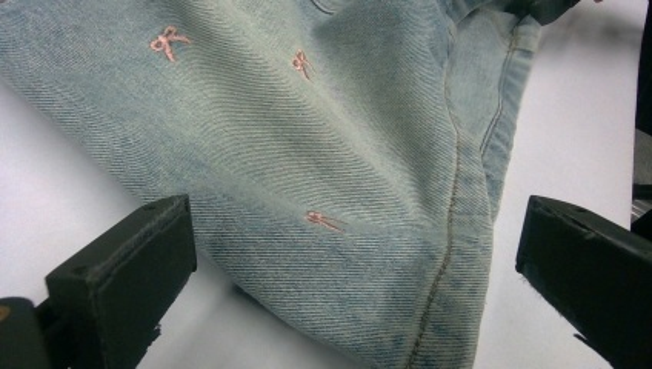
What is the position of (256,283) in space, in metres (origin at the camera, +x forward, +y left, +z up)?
(0.096, 0.020, -0.028)

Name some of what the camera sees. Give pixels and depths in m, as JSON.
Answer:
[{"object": "shorts", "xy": [323, 139], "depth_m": 0.135}]

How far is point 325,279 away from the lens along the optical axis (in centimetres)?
10.1

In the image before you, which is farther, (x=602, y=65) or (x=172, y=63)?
(x=602, y=65)

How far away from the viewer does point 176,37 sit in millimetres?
130

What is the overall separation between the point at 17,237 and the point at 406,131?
0.517 ft

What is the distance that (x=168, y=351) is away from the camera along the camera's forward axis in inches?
4.11

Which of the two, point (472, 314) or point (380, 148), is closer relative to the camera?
point (472, 314)

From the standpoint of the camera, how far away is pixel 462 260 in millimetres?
131

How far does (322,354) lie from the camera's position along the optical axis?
11.3 centimetres

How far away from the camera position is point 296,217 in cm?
10.9

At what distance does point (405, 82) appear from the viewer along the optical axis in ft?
0.544

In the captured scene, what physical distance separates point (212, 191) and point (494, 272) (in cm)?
12.0

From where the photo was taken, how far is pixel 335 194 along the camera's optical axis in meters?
0.125

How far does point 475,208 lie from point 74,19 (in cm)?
17.4

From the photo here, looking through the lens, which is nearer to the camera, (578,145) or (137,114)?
(137,114)

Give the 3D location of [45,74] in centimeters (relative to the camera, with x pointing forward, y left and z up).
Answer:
(10.7, 9.1, 3.6)

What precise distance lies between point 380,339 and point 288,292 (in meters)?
0.035
